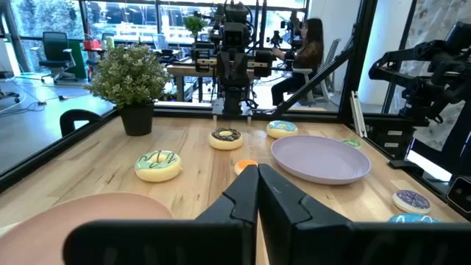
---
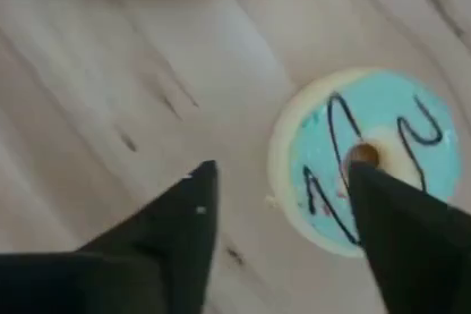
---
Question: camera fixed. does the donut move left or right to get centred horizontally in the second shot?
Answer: Left.

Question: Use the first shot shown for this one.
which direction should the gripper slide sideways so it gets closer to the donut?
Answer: Left.

